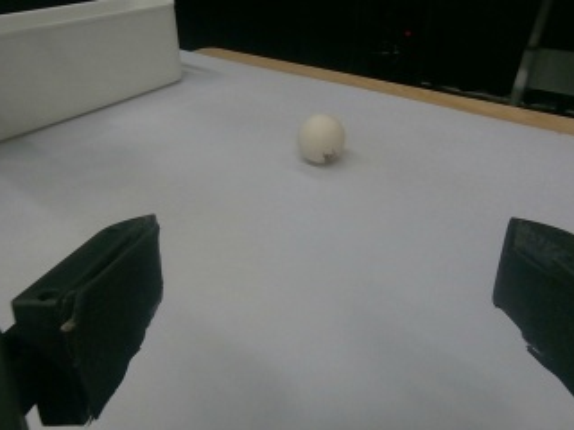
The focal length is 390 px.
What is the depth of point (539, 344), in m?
0.079
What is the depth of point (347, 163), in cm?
32.8
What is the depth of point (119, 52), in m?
0.425
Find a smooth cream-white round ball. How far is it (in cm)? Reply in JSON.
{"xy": [321, 133], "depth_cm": 30.6}
